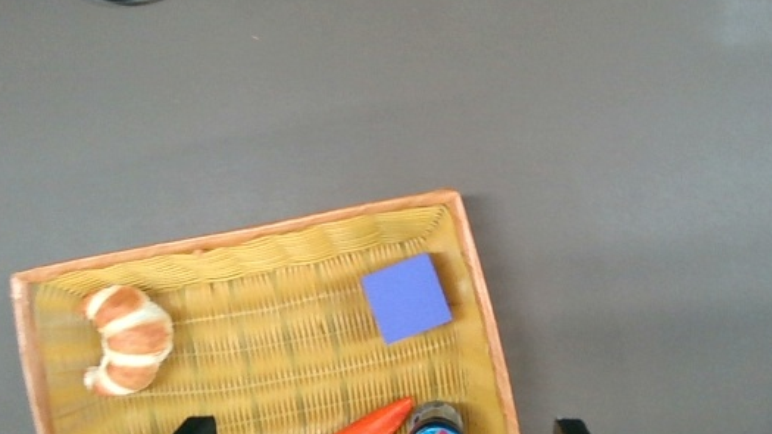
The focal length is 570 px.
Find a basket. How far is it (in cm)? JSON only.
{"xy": [280, 355], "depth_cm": 53.8}
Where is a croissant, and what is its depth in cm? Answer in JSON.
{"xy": [133, 325], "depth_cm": 49.3}
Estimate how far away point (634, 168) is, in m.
0.548
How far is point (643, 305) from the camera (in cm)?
54.4
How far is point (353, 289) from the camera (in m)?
0.539
